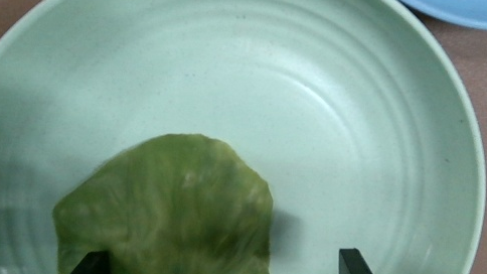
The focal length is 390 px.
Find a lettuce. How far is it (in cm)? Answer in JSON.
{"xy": [179, 244], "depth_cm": 14.2}
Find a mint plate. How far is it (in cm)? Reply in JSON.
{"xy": [329, 72], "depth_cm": 15.4}
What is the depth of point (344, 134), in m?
0.158
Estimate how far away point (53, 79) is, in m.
0.136
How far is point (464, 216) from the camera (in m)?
0.153
